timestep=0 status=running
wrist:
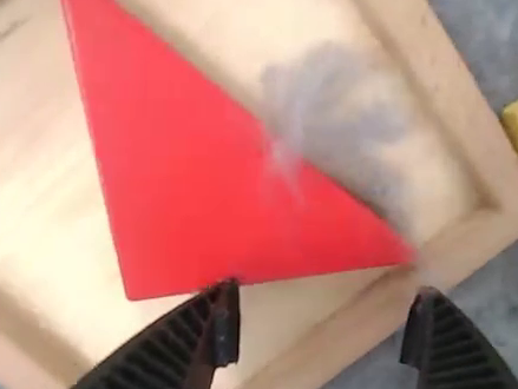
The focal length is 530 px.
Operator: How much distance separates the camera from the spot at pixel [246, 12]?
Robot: 11.7 centimeters.
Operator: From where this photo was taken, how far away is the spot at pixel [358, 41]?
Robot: 12.0 centimeters.
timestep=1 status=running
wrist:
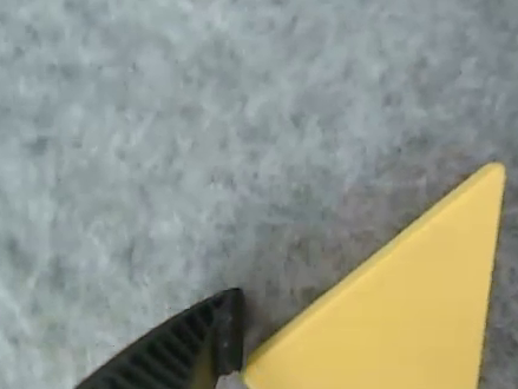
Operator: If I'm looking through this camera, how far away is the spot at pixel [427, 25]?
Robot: 11.3 centimeters.
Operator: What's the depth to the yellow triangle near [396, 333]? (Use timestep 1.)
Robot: 10.9 centimeters.
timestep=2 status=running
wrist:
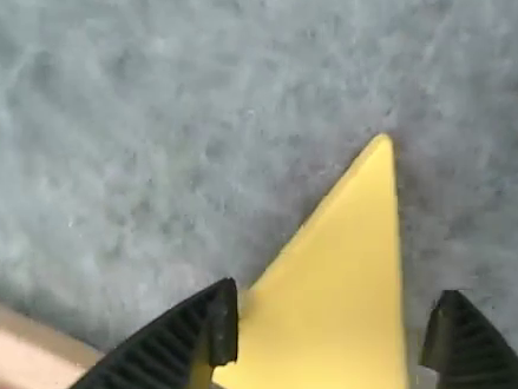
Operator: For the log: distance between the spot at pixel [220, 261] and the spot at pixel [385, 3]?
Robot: 6.8 centimeters.
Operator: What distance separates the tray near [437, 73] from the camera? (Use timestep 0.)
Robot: 11.8 centimeters.
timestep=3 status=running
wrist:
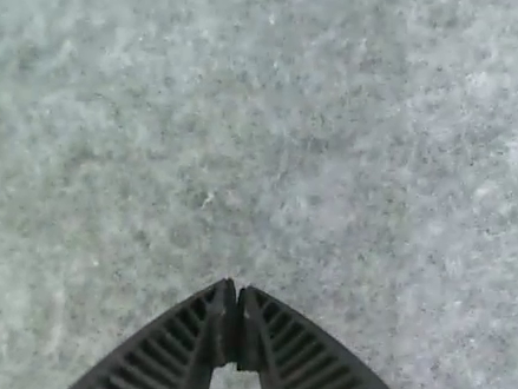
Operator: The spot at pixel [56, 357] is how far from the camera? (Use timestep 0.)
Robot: 13.3 centimeters.
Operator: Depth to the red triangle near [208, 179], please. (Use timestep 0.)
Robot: 12.1 centimeters.
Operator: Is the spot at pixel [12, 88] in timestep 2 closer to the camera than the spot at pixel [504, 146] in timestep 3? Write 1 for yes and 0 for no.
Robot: 1
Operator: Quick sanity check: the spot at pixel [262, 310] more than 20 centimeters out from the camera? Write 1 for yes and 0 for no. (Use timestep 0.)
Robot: 0
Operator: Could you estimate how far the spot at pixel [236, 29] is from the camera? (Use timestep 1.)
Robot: 11.5 centimeters.
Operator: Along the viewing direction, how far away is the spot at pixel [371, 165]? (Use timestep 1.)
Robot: 11.5 centimeters.
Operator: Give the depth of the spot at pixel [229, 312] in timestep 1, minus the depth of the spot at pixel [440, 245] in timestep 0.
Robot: -2.0 centimeters.
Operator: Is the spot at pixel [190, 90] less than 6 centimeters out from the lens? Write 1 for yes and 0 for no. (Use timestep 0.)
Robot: 0
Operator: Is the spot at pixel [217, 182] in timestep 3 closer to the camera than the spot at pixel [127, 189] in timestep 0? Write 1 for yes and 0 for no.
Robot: 0
